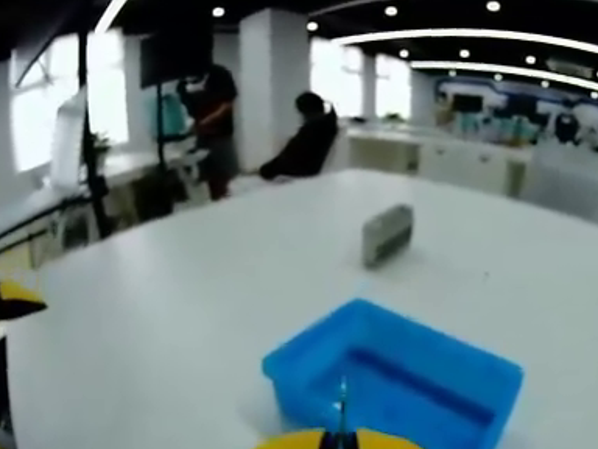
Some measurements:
Query: What depth does the camera see the blue container at pixel (394, 384) at?
Result: 0.26 metres.
Query: Say which is more distant from the camera: the white table at pixel (176, 339) or the surface at (564, 88).
Result: The surface at (564, 88) is the farther one.
Query: Can you estimate how far the blue container at pixel (394, 384) is from the white table at pixel (176, 339)?
Result: About 0.24 metres.
Query: Would you say the surface at (399, 102) or the surface at (175, 398) is farther from the camera?
Result: The surface at (399, 102) is the more distant one.
Query: Which is more close to camera, the surface at (73, 231) or the surface at (514, 70)?
Result: It looks like the surface at (73, 231) is nearer.
Query: Does the surface at (346, 92) sit beyond the 2.2 metres mark from the camera? (Y/N)
Result: Y
